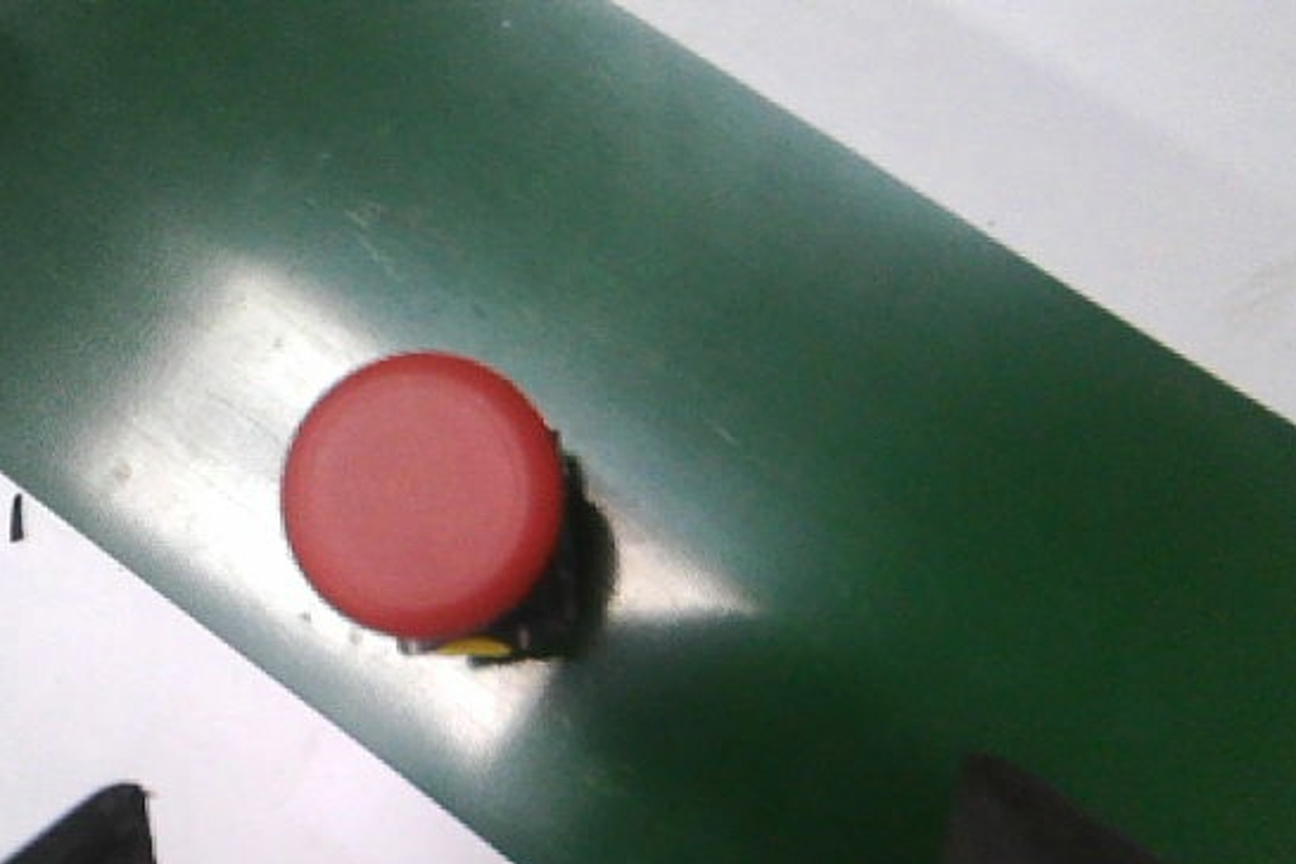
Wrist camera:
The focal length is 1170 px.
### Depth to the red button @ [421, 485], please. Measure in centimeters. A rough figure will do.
15 cm.

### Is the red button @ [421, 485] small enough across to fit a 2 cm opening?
no

